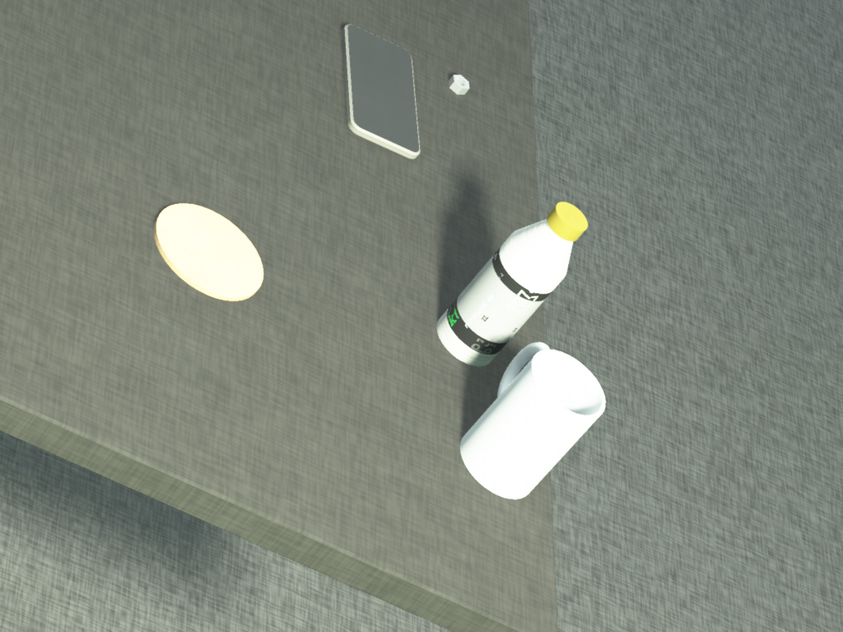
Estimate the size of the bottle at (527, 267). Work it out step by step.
Real size ≈ 16.0 cm
Opposite edges: (452, 354), (578, 209)
Size in the image = √((578 − 452)² + (354 − 209)²) = 192 px
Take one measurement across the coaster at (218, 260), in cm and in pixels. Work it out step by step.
Real size ≈ 9.4 cm
Opposite edges: (160, 214), (256, 290)
Size in the image = √((256 − 160)² + (290 − 214)²) = 122 px
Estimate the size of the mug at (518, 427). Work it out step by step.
Real size ≈ 12.0 cm
Opposite edges: (474, 476), (579, 362)
Size in the image = √((579 − 474)² + (476 − 362)²) = 155 px
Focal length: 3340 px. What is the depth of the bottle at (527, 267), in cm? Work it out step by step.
Depth = focal length × real size / size in the image = 3340 × 16.0 / 192 = 278.3 cm
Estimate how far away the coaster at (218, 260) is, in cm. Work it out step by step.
Depth = focal length × real size / size in the image = 3340 × 9.4 / 122 = 257.3 cm
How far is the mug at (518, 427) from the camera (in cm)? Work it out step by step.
Depth = focal length × real size / size in the image = 3340 × 12.0 / 155 = 258.6 cm
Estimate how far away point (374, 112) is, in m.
2.829
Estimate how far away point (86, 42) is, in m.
2.675
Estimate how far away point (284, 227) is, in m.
2.659
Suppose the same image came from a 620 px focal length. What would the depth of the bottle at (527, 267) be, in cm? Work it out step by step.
Depth = focal length × real size / size in the image = 620 × 16.0 / 192 = 51.7 cm
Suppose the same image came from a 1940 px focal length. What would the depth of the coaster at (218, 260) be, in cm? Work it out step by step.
Depth = focal length × real size / size in the image = 1940 × 9.4 / 122 = 149.5 cm
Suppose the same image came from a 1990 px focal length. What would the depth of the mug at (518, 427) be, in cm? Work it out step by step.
Depth = focal length × real size / size in the image = 1990 × 12.0 / 155 = 154.1 cm
